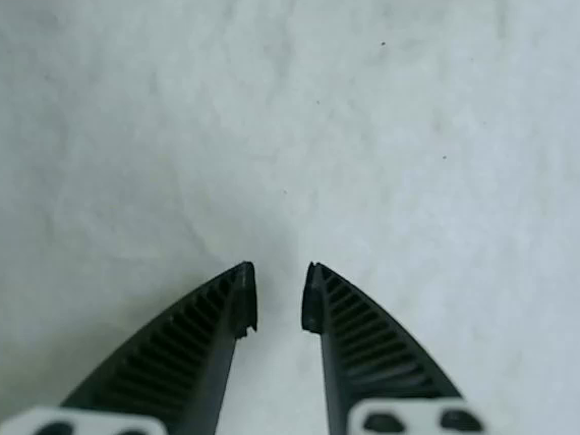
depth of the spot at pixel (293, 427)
Depth: 139mm.
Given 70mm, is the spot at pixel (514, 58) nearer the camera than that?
No.
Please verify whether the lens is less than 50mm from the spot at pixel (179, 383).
No.
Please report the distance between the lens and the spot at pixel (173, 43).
Maybe 130mm.
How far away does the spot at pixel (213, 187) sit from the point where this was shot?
133mm.
